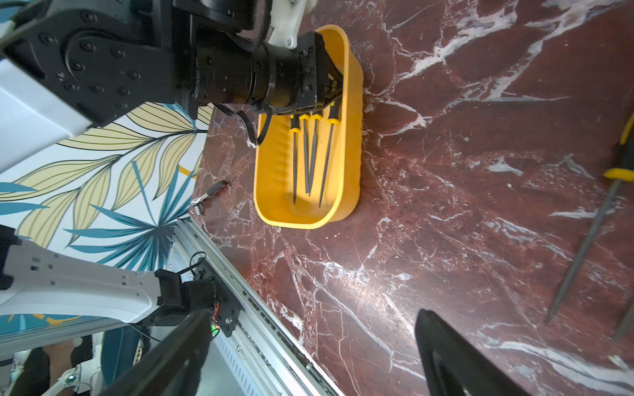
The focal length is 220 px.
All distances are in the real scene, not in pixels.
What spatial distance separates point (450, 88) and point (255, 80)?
210 millimetres

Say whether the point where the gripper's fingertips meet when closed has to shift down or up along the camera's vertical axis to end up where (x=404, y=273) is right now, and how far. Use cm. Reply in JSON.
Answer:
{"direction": "down", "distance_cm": 3.3}

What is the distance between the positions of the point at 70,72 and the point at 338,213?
0.778 ft

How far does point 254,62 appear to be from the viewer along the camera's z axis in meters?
0.201

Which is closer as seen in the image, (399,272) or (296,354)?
(399,272)

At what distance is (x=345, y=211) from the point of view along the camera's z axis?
0.907 feet

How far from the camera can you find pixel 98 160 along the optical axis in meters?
0.540

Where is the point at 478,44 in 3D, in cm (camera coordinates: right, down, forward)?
(17.5, -14.7, 23.2)

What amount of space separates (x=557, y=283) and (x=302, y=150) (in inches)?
12.75

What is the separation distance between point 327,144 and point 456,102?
0.551 feet

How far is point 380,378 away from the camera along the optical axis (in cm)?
26.3

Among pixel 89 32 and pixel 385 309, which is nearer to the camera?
pixel 89 32

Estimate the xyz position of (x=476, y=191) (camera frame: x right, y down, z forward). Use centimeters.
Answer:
(16.5, -0.4, 22.2)

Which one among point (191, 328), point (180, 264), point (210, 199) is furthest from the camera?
point (180, 264)

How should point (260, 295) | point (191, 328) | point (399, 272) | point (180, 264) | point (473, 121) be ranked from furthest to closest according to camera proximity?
point (180, 264), point (260, 295), point (399, 272), point (473, 121), point (191, 328)

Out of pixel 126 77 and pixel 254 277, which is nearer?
pixel 126 77

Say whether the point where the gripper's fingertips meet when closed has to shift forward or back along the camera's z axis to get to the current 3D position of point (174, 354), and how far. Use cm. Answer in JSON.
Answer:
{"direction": "back", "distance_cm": 2.3}

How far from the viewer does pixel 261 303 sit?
416 mm

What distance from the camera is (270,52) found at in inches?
8.44

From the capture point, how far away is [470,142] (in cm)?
22.9

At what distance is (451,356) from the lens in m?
0.072

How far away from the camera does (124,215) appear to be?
2.012 ft

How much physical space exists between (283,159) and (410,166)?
0.209m

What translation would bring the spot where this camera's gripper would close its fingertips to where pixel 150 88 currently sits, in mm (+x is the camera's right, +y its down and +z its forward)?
(-117, -123, 65)

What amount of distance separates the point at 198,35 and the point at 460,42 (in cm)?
26.4

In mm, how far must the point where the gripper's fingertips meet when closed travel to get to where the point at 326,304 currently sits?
247

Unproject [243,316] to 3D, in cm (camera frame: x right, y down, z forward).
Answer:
(-13.6, 22.4, 44.1)
